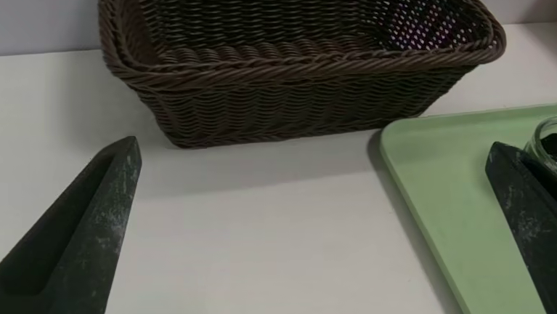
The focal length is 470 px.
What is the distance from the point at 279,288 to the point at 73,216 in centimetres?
23.2

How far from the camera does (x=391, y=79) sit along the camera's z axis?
0.350 metres

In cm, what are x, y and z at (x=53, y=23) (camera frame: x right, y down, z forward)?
(-22.2, -13.1, 46.1)

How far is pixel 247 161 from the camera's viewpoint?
0.386 meters

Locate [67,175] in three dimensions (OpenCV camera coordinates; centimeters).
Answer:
(-16.5, 1.5, 36.4)

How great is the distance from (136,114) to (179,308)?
0.197 m

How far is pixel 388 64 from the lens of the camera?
323 mm

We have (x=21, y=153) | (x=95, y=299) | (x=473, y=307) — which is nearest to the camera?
(x=95, y=299)

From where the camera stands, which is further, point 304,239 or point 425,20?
point 425,20

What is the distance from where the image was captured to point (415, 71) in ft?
1.120

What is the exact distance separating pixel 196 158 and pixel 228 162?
0.087 ft

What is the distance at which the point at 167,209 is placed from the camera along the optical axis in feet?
1.138

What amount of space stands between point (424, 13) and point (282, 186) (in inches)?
8.46

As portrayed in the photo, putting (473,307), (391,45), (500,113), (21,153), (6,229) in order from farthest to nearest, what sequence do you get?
1. (391,45)
2. (500,113)
3. (21,153)
4. (6,229)
5. (473,307)

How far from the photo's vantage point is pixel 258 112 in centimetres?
36.3

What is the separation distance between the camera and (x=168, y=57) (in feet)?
1.500

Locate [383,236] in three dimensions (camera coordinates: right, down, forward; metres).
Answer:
(0.077, 0.058, 0.341)

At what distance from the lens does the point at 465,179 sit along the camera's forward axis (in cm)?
38.3

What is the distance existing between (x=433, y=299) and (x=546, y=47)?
0.391 meters

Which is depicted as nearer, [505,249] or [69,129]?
[505,249]

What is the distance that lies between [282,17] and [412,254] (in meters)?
0.271

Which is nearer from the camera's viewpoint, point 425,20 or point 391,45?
point 425,20

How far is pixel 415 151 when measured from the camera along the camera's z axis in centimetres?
40.1
